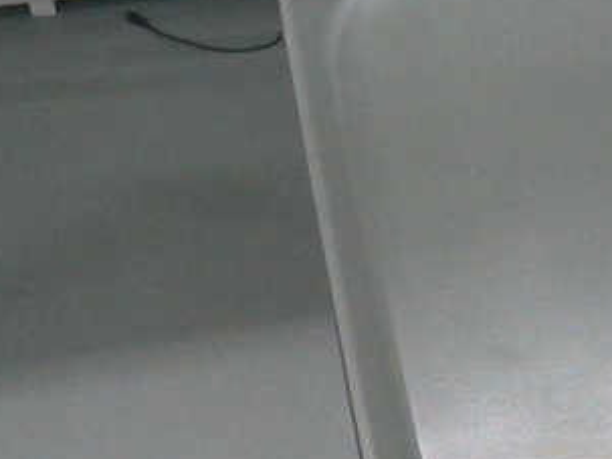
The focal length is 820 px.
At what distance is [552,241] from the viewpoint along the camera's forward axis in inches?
5.01

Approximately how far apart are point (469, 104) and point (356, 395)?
0.218 ft

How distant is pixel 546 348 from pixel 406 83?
0.057 meters

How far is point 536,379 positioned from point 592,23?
79 mm

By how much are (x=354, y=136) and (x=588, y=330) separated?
5.0cm

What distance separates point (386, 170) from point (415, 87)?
20 mm

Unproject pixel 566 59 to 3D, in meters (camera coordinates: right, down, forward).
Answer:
(0.048, -0.031, 0.152)

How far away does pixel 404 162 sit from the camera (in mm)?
137

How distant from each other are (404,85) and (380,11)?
0.018 m

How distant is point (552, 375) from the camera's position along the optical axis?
0.111m

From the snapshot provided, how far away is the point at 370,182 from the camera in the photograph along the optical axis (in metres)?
0.134

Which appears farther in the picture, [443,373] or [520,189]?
[520,189]

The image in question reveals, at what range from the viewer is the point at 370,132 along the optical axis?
141mm

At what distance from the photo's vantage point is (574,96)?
0.147 m

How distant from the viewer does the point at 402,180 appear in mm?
134

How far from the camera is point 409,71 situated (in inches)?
5.87

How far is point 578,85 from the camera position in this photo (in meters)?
0.149

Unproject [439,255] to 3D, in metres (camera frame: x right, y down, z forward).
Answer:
(0.020, 0.004, 0.125)

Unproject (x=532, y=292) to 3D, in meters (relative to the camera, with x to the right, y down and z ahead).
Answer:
(0.034, 0.009, 0.121)
